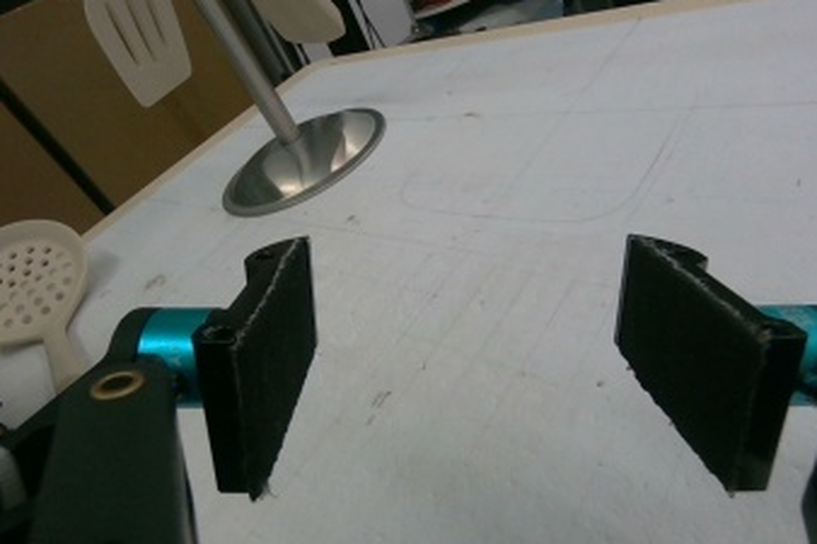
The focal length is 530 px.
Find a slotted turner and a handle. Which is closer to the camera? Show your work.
Slotted turner: pixel (126, 1), depth ≈ 36.4 cm
Handle: pixel (66, 359), depth ≈ 33.1 cm
Depths: 33.1 < 36.4
Closer to the camera: handle
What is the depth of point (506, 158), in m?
0.31
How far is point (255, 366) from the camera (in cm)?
7.5
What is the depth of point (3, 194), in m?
1.59
